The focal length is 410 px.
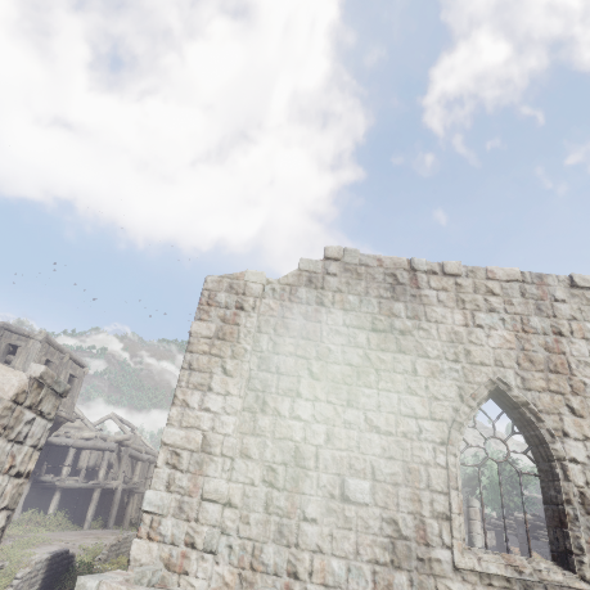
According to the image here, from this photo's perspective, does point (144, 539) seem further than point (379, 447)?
No

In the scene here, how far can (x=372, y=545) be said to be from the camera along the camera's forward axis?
274 inches

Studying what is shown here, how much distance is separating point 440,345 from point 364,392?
1.95 m

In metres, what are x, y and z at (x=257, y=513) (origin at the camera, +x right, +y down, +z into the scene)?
(-0.65, 3.79, 7.13)

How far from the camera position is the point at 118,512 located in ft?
101

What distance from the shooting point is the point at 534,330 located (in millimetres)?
8870

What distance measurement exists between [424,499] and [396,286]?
4340 millimetres

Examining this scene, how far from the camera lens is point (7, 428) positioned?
26.1ft

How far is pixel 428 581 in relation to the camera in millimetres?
6753

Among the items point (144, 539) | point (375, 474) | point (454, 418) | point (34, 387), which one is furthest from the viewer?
point (34, 387)

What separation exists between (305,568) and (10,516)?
651cm

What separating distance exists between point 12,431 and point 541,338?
11034 mm

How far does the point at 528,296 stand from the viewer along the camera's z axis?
366 inches

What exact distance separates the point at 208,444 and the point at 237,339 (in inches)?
80.6

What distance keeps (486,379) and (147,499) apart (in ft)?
22.1

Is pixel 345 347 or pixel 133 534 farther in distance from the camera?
pixel 133 534

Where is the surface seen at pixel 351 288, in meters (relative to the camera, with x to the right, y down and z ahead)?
(1.27, -0.13, 9.37)

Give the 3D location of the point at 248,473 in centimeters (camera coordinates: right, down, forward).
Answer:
(-84, 323, 743)

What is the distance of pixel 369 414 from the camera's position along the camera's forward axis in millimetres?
8018

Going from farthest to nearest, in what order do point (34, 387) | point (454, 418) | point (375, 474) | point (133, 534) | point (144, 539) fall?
point (133, 534), point (34, 387), point (454, 418), point (375, 474), point (144, 539)

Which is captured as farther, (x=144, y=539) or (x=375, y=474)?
(x=375, y=474)

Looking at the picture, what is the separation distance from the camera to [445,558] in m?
6.92

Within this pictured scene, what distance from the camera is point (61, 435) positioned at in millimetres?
26530
